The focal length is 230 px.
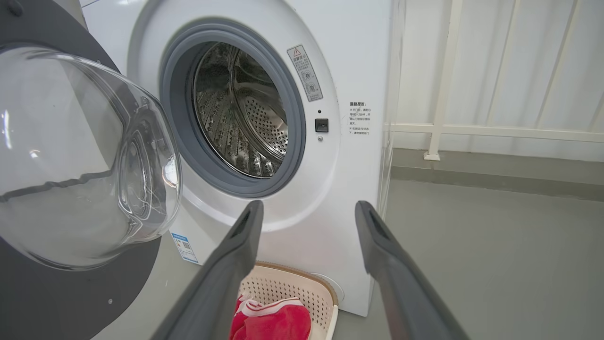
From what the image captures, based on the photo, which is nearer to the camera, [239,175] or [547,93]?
[239,175]

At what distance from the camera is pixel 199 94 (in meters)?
0.588

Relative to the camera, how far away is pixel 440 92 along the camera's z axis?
3.416ft

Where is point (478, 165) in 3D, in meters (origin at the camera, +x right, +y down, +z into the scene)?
(0.840, -0.115, 1.063)

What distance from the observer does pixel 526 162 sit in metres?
1.042

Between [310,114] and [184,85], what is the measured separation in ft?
1.041

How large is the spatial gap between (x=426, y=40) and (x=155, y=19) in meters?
1.097

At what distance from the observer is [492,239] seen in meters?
0.754

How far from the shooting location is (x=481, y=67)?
3.257 ft

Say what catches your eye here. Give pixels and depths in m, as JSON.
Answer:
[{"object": "washing machine", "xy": [358, 56], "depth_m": 0.296}, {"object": "white railing", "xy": [472, 128], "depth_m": 1.069}, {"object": "red clothes", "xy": [278, 323], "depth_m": 0.461}, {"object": "basket", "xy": [292, 283], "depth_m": 0.539}]

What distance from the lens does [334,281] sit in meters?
0.514

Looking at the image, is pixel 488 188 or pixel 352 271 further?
pixel 488 188

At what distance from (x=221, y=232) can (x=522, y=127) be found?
1.361m

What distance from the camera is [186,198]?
1.899ft

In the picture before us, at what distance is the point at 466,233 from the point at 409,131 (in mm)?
586

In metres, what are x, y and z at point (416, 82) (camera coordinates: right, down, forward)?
(0.566, -0.524, 1.103)

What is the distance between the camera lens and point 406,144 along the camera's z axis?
1257 millimetres

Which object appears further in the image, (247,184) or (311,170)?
(247,184)
